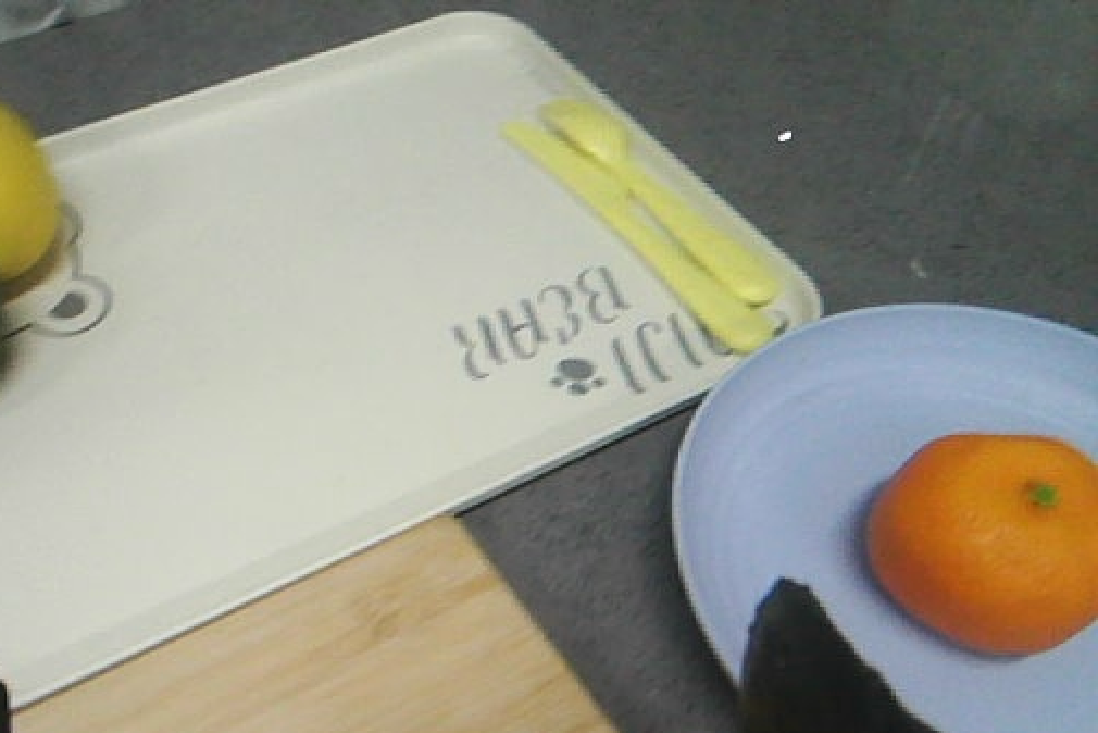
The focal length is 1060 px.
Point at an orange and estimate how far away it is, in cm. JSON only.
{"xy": [983, 527], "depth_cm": 31.7}
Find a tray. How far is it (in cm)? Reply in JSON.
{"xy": [322, 320], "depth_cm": 44.1}
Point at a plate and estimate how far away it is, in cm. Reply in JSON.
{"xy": [790, 444], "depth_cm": 39.4}
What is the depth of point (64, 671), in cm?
34.0
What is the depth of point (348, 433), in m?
0.41
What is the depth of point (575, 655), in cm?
35.5
